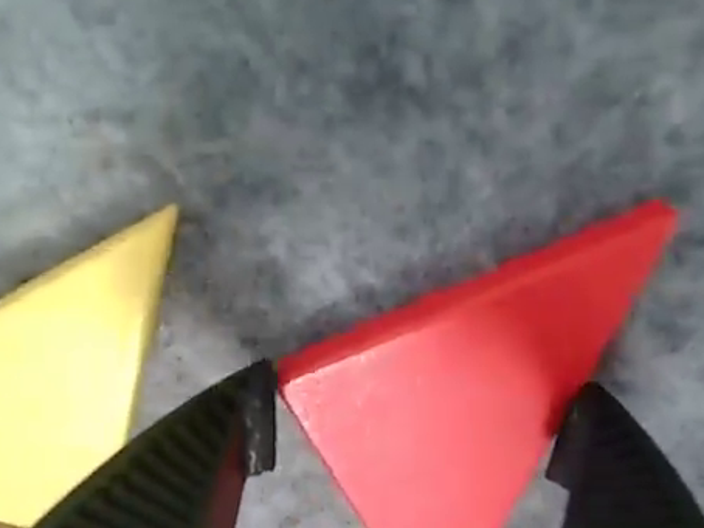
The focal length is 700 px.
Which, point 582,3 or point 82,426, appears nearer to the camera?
point 582,3

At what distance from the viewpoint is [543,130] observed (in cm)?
11.2

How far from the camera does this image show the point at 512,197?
11.6 cm

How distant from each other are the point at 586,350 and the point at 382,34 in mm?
60

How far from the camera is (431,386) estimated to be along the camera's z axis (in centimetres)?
11.8

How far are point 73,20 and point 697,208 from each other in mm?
101

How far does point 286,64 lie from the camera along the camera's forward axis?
0.107 m

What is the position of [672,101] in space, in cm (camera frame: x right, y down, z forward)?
(4.8, -2.4, 10.9)

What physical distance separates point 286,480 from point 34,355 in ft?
0.180

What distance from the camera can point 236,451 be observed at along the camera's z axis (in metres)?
0.109

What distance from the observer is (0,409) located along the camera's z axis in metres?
0.126

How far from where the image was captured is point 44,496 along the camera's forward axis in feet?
0.442

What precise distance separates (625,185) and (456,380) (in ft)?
0.135

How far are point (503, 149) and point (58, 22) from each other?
71mm

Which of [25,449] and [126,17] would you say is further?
[25,449]

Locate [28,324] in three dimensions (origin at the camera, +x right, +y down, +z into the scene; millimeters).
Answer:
(-56, 10, 118)

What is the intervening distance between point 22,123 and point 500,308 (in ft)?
0.268

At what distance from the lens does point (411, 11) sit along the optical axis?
10.4cm

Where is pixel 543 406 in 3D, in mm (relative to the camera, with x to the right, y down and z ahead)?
(32, 24, 121)

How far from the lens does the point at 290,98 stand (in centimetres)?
10.9

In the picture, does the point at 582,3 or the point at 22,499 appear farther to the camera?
the point at 22,499
